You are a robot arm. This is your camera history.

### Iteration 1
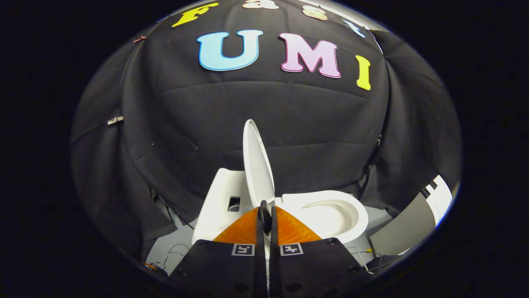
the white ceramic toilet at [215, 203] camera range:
38.4 centimeters

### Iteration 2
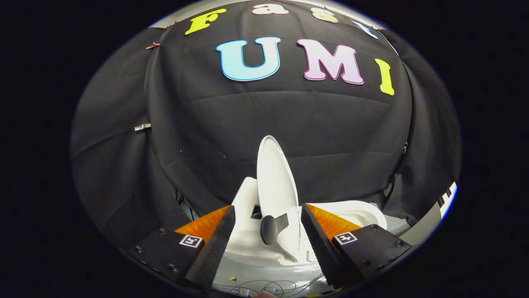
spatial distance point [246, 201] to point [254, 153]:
32.1 centimeters
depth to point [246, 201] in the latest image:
46.6 centimeters
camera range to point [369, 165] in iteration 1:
103.3 centimeters
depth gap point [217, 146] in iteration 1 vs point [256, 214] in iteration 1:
56.0 centimeters
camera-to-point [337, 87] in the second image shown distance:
54.3 centimeters
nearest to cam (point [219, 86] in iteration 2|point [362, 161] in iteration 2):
point [219, 86] in iteration 2
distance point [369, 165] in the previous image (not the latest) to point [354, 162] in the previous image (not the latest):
28.7 centimeters
